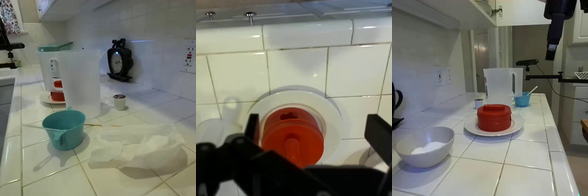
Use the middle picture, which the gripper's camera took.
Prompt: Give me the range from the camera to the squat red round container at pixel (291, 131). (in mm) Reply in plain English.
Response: Seen from the camera, the squat red round container at pixel (291, 131) lies at a depth of 351mm.

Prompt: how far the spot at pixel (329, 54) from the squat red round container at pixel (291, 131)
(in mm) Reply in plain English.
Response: From the spot at pixel (329, 54) to the squat red round container at pixel (291, 131) it is 155mm.

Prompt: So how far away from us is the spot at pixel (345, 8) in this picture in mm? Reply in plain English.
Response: The spot at pixel (345, 8) has a depth from the camera of 401mm.

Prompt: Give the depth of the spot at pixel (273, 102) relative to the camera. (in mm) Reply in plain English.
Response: Seen from the camera, the spot at pixel (273, 102) lies at a depth of 392mm.

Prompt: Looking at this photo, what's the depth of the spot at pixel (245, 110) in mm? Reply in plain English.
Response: The distance from the camera to the spot at pixel (245, 110) is 417mm.

